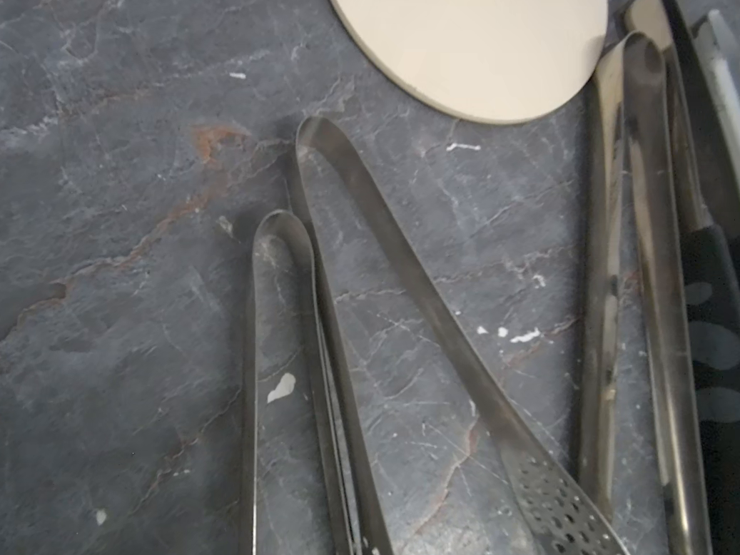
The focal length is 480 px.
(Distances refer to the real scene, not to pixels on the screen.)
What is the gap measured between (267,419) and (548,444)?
4.28 inches

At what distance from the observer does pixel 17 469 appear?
0.379ft

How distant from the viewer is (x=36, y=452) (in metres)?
0.12

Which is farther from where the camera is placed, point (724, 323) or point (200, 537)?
point (724, 323)

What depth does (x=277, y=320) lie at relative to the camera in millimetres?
157

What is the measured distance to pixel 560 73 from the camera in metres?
0.23

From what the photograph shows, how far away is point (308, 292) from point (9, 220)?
0.10 meters

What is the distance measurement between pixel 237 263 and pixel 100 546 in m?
0.09

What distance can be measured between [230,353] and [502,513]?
11.1 cm

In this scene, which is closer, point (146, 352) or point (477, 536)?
point (146, 352)

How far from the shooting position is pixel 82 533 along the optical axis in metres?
0.12

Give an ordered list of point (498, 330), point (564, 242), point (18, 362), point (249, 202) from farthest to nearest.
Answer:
1. point (564, 242)
2. point (498, 330)
3. point (249, 202)
4. point (18, 362)

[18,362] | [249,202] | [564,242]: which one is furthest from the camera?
[564,242]

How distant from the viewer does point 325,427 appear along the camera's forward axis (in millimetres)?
154

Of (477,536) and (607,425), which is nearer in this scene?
(477,536)

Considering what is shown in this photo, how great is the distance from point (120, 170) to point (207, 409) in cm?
7.8

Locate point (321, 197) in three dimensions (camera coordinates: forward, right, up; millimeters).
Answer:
(174, -19, 26)

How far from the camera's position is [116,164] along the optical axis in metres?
0.15

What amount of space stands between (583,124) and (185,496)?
21.7 cm

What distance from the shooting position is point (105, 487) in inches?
4.87

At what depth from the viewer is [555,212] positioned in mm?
218

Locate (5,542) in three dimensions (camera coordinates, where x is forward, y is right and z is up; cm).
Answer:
(11.0, -10.0, -6.8)

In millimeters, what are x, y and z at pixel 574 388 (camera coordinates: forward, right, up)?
(202, 78, -42)
